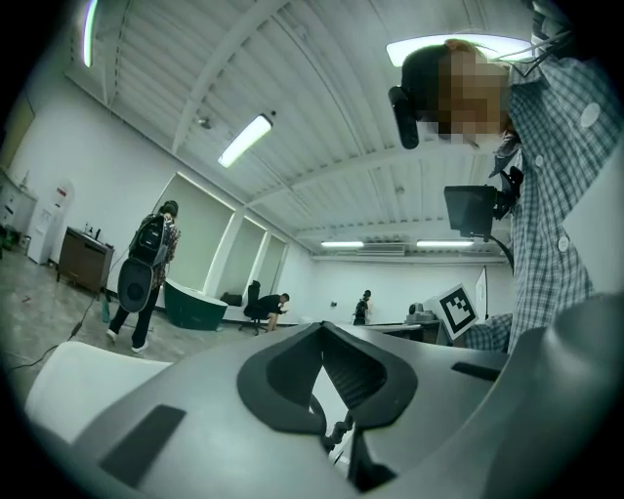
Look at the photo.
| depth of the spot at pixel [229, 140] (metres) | 2.010 |
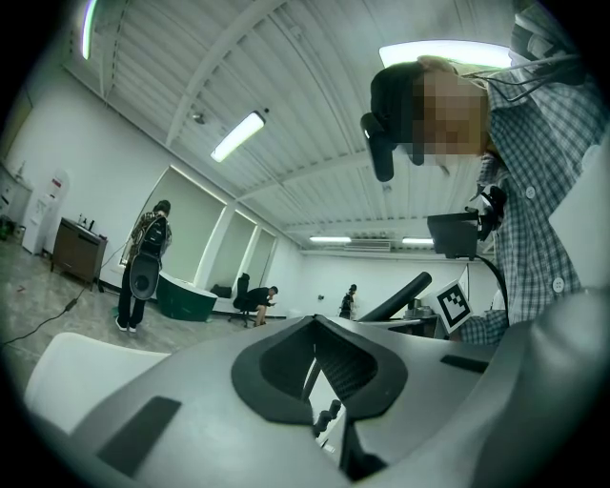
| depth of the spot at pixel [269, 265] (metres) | 4.533 |
